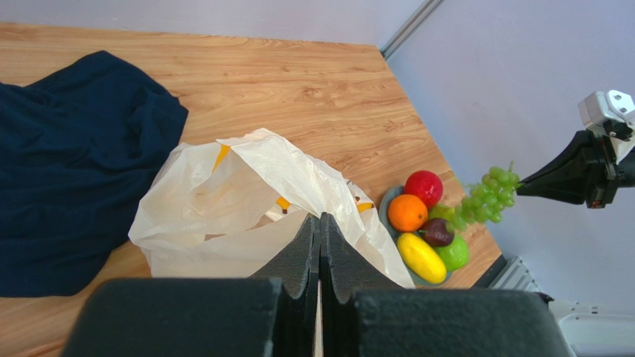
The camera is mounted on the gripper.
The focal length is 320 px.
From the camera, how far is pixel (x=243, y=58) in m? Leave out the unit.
0.659
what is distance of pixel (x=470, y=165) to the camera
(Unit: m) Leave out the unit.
0.920
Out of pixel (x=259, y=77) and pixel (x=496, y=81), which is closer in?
pixel (x=259, y=77)
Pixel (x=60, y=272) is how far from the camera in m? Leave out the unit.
0.337
